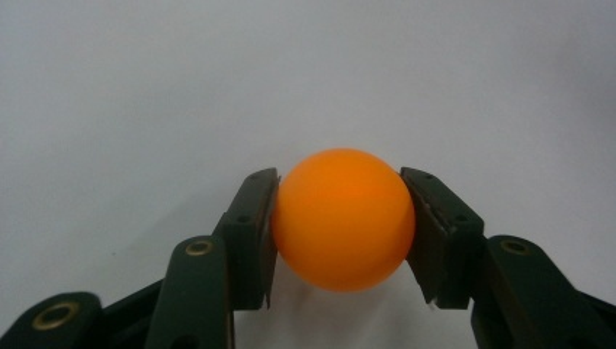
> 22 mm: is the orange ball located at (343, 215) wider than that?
yes
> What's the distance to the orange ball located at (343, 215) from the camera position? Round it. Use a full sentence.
Relative to the camera, the orange ball located at (343, 215) sits at a depth of 7 cm.
